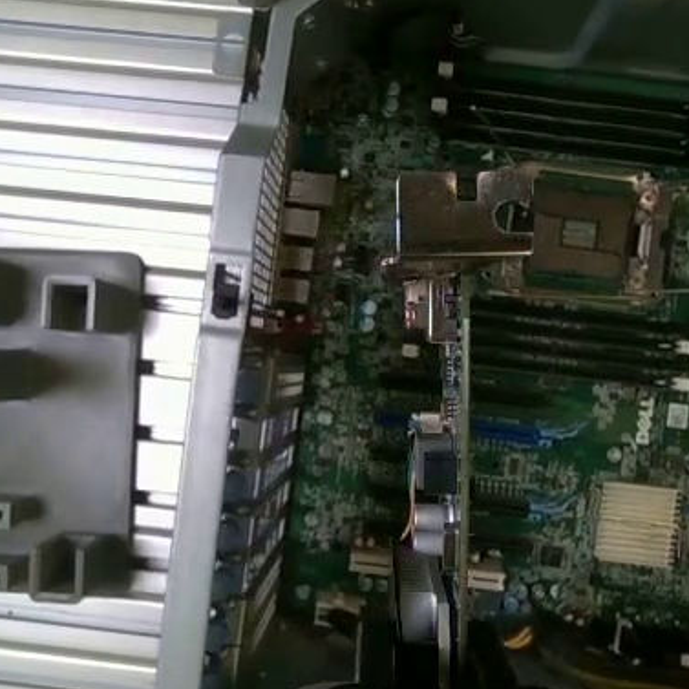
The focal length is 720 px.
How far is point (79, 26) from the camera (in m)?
0.439
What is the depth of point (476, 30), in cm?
38.0
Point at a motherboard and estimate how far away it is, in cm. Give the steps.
Position in the image: (642, 402)
Endpoints: (547, 611), (573, 87)
Size in pixels = sqrt((573 - 547)^2 + (611 - 87)^2) = 525 px
Actual size: about 29.4 cm
Distance = focal length * actual size / size in pixels = 720 * 29.4 / 525 = 40.3 cm
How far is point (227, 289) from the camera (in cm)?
26.0
